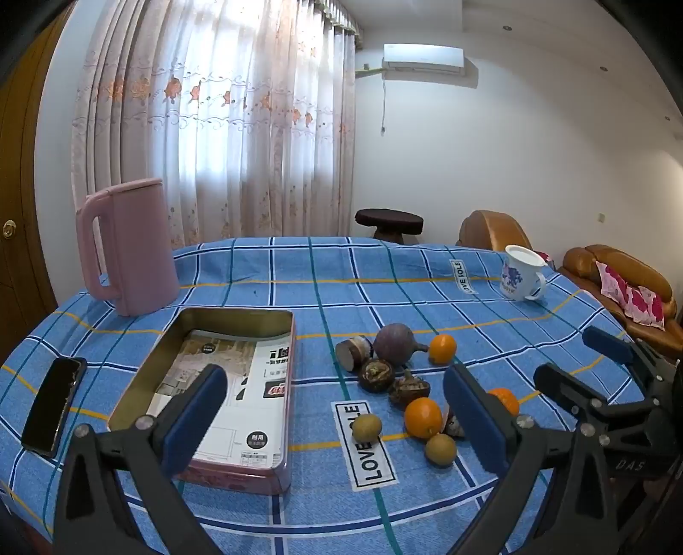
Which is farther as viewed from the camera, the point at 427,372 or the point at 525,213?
the point at 525,213

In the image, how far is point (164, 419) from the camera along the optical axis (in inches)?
2.52

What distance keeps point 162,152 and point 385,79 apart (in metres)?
2.34

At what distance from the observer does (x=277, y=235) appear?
1.64 metres

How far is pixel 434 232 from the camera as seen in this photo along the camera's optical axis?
2.47 meters

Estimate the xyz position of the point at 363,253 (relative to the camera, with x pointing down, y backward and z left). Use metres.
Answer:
(-0.076, -0.509, -0.058)

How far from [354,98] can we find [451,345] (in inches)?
103.34

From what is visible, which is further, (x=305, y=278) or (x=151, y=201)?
(x=305, y=278)

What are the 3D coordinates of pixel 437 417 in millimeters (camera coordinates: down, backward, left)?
(108, -194, -90)

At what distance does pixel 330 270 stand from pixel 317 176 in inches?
70.51

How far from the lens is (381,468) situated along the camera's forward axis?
175mm

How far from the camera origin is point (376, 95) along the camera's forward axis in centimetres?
209.2

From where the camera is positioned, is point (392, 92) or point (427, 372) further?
point (392, 92)

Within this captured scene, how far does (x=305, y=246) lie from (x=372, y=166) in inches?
90.94

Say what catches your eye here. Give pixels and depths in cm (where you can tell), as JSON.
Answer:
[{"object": "blue checked tablecloth", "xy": [299, 273], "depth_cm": 48.0}, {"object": "open pink tin box", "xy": [239, 384], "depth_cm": 25.0}, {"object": "pink kettle", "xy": [128, 248], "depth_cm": 30.5}, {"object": "black phone", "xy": [53, 404]}]

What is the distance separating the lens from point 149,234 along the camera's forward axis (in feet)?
1.08

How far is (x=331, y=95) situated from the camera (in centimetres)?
175.7

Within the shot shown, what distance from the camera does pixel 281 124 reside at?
4.458 ft
